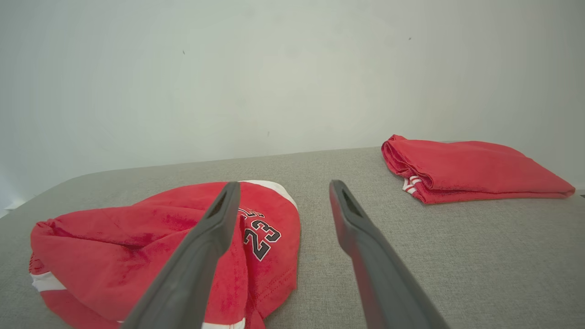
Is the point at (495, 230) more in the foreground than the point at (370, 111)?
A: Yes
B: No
A
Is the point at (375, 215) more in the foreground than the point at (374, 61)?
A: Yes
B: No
A
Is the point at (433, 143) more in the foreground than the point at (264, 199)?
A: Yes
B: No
B
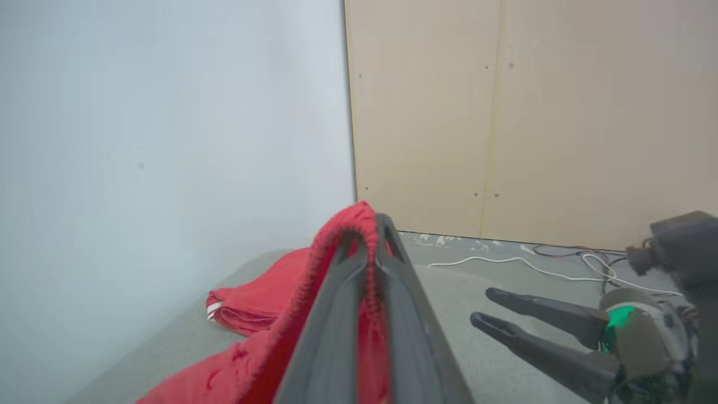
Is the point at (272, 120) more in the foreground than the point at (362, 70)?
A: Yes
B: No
A
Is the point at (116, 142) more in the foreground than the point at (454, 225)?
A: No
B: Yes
B
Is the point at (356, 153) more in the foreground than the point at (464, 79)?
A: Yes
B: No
B
